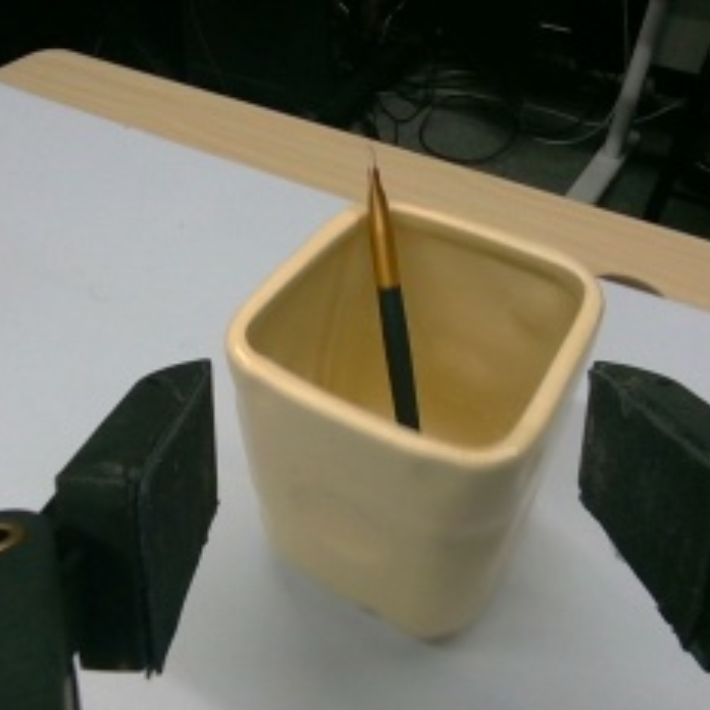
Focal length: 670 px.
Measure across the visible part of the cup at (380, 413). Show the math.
True size: about 12.2 cm
Edge pixels: (318, 580), (454, 219)
Apparent size = sqrt((454 - 318)^2 + (580 - 219)^2) = 386 px
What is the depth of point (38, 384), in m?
0.303
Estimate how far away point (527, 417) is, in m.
0.149
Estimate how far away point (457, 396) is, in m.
0.240
